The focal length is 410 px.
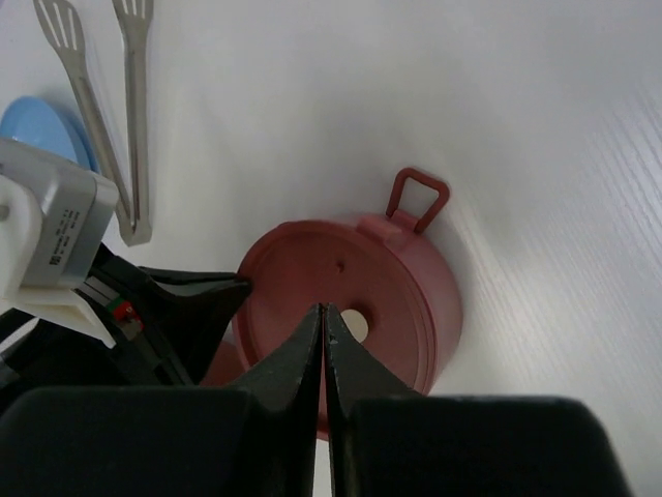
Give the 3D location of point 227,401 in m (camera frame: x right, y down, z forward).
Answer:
(-0.009, 0.012, 0.033)

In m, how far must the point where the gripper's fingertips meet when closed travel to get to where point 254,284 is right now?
0.145

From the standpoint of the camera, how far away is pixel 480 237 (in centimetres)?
26.7

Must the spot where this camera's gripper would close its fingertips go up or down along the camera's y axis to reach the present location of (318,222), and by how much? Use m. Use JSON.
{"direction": "up", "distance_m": 0.038}

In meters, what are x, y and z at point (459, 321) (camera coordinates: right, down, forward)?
(0.088, 0.047, 0.275)

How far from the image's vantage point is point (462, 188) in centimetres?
26.7

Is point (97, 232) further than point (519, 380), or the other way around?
point (519, 380)

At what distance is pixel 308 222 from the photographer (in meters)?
0.251

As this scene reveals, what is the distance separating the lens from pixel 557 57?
22.9 cm

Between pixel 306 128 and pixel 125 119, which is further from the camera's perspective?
pixel 125 119

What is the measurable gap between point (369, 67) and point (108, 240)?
369mm

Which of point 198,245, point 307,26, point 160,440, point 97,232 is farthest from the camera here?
point 198,245

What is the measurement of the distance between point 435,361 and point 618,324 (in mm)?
111

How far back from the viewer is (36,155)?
127 millimetres

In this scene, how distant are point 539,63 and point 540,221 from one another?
0.092 m

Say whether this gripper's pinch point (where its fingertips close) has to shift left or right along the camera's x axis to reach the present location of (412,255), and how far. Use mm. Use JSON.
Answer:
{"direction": "right", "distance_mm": 52}

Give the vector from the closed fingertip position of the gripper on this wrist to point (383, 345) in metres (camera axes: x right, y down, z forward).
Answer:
(0.035, 0.036, 0.095)

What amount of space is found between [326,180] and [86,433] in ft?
0.968

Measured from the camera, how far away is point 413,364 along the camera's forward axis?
23.7 cm

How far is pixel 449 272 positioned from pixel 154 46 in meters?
0.349

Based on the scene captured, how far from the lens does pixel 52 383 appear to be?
169 millimetres

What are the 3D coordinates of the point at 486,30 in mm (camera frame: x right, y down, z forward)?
(95, -135, 244)

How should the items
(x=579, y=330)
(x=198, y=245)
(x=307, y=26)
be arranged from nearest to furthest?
(x=579, y=330)
(x=307, y=26)
(x=198, y=245)

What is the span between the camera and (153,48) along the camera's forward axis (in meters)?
0.389

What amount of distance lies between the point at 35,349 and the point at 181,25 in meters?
0.315

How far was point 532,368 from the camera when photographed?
0.866ft

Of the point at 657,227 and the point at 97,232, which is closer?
the point at 97,232
